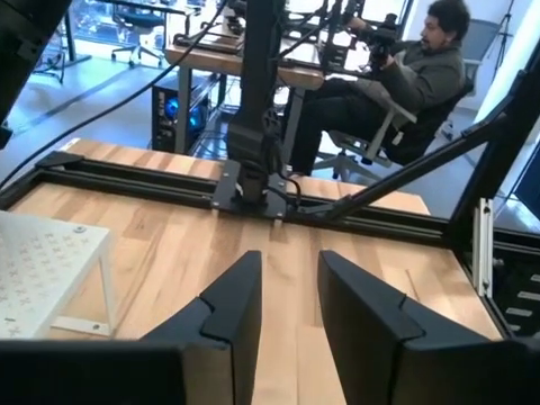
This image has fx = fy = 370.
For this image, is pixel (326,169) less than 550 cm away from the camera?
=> yes
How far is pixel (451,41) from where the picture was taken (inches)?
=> 74.3 in from the camera.
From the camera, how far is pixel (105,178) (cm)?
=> Looks like 64.2 cm.
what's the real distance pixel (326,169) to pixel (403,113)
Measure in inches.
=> Just about 27.3 in.
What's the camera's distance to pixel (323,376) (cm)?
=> Estimated at 39.2 cm.
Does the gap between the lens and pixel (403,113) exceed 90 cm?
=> yes
